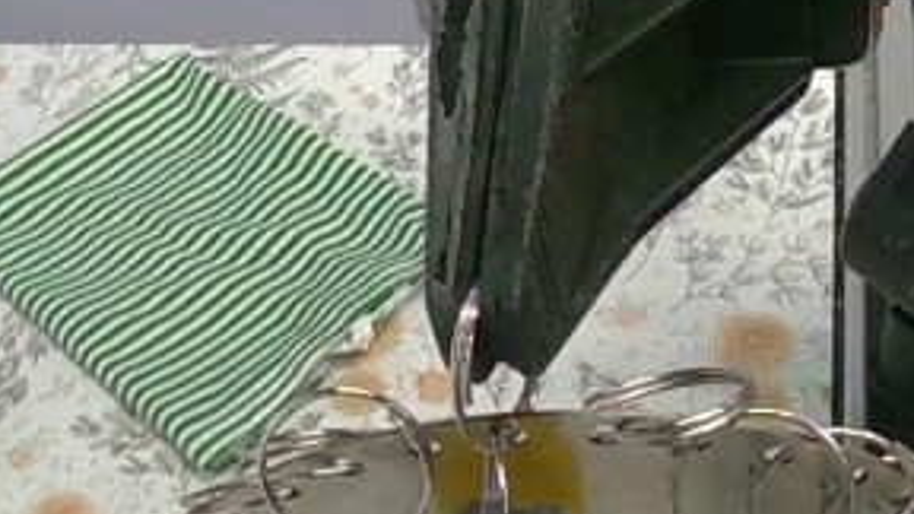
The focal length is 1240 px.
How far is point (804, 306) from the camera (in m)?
0.640
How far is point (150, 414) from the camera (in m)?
0.626
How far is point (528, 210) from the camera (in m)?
0.137
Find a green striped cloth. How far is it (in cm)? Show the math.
Position in the image: (185, 236)
Endpoints: (71, 354), (303, 123)
Span in pixels = √((303 - 71)² + (354 - 123)²) = 327 px
Actual span ≈ 19.3 cm
Distance from the camera = focal length · actual span / span in pixels = 1240 · 19.3 / 327 = 73.2 cm
